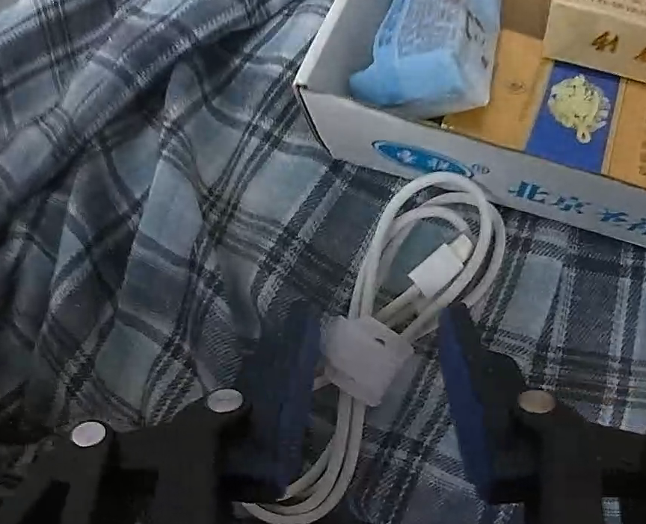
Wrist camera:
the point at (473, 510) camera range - 4.7 inches.
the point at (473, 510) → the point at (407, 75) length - 5.1 inches.
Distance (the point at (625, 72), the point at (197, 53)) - 6.6 inches.
